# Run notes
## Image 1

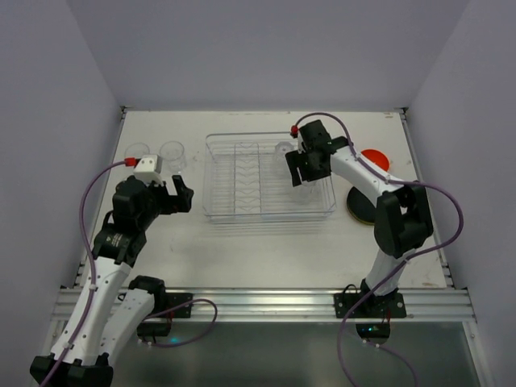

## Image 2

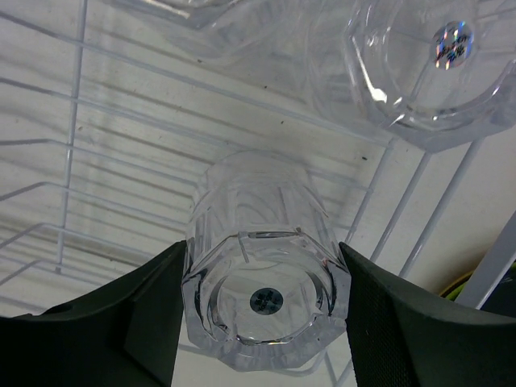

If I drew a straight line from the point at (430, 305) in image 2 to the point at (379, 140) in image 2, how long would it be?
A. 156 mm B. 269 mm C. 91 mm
A. 156 mm

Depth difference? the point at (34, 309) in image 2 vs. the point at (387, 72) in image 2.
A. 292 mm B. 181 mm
B. 181 mm

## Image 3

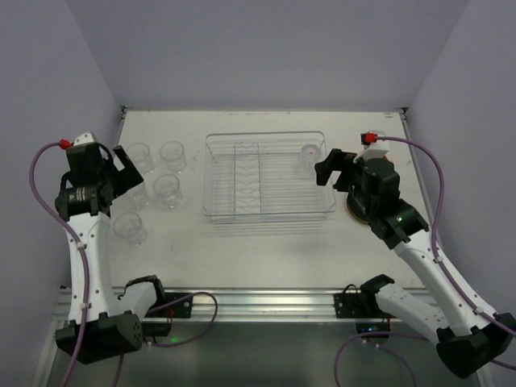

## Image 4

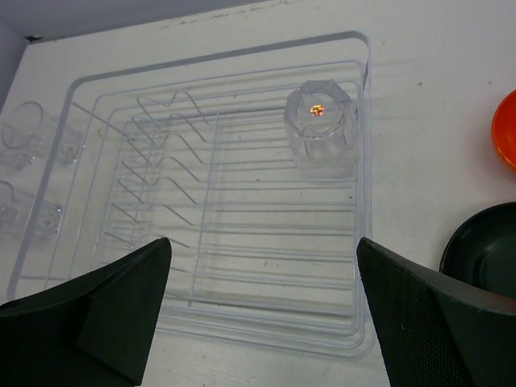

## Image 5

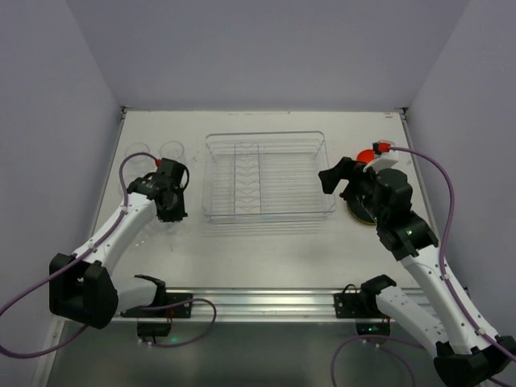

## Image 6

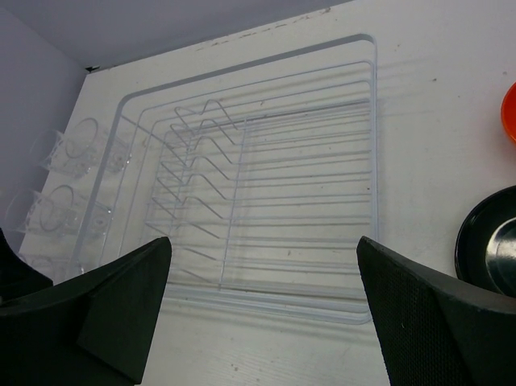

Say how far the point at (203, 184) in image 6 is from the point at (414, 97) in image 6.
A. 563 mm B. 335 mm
B. 335 mm

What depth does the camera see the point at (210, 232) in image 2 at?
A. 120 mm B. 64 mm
A. 120 mm

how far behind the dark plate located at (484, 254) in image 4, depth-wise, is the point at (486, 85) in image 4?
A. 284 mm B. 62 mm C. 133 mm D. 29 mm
B. 62 mm

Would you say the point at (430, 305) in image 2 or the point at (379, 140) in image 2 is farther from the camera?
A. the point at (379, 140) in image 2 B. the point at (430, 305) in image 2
A. the point at (379, 140) in image 2

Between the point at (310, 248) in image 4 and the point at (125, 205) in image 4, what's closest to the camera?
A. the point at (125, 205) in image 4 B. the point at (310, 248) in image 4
B. the point at (310, 248) in image 4

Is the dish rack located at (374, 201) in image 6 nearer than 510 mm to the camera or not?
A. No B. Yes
B. Yes

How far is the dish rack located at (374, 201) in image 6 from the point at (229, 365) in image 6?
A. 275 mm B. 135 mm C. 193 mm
A. 275 mm

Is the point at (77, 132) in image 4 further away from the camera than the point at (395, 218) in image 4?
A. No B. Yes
B. Yes

